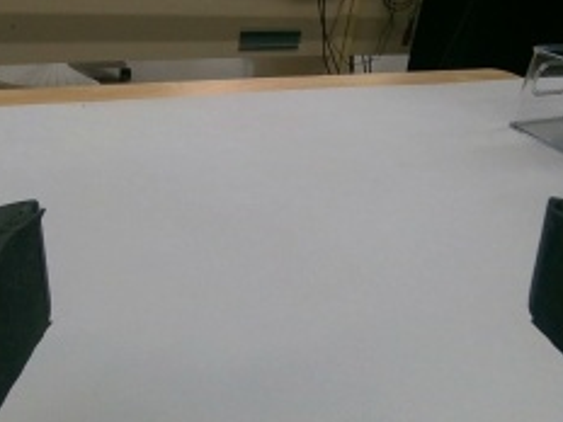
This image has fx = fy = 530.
Can you estimate how far the spot at (464, 207) is from the spot at (180, 270)? (Unit: millimeters)
=> 199
Looking at this photo, would you say the spot at (18, 411) is nearer to the camera than the spot at (180, 270)? (yes/no)
=> Yes
Depth estimate for the spot at (408, 318), please. (Unit: millimeters)
=> 254
Farther one, the spot at (464, 207) or the spot at (469, 27)?
=> spot at (469, 27)
Could you estimate how far the spot at (421, 389) is from the camera? (Unit: millimeters)
=> 219
I'd like the distance from the camera to the spot at (270, 343). (Unit: millimeters)
=> 227
